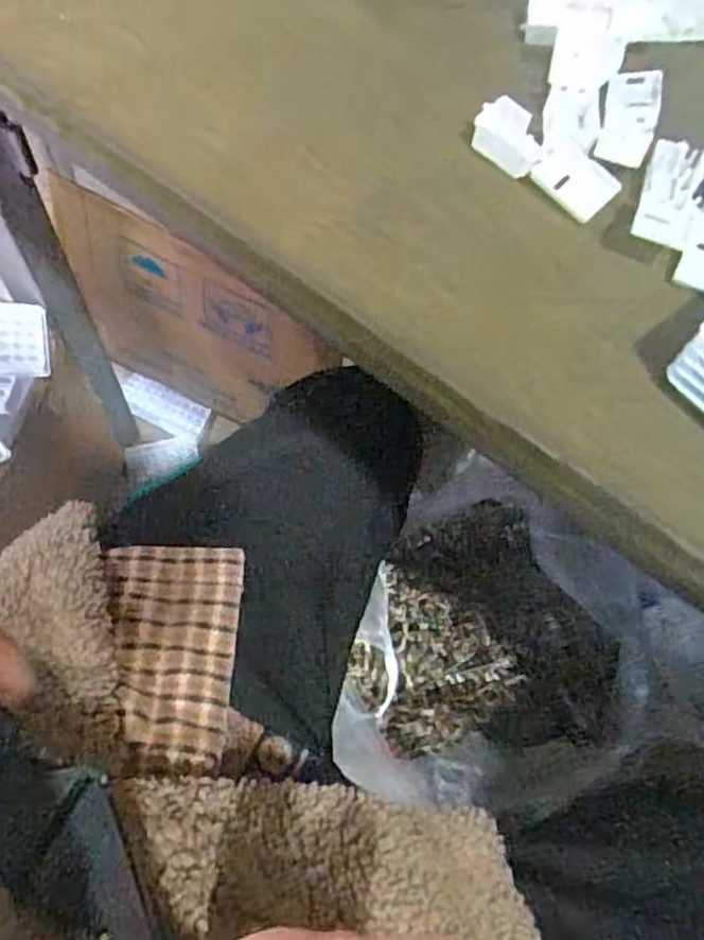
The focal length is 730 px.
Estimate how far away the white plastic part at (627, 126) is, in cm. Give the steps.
Endpoints: (644, 71), (622, 167)
Actual size ≈ 3.7 cm
Apparent size = √((644 − 622)² + (167 − 71)²) = 98 px
Depth = focal length × actual size / apparent size = 730 × 3.7 / 98 = 27.6 cm
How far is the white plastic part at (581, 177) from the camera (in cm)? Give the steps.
Endpoints: (541, 148), (605, 205)
Actual size ≈ 3.1 cm
Apparent size = √((605 − 541)² + (205 − 148)²) = 86 px
Depth = focal length × actual size / apparent size = 730 × 3.1 / 86 = 26.3 cm
